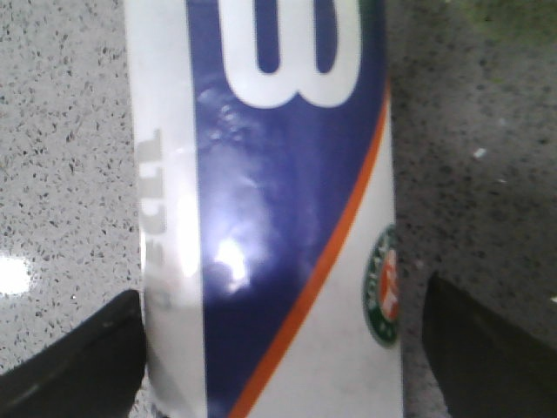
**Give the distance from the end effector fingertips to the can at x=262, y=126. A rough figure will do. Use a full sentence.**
The distance from the fingertips to the can is 0.06 metres.

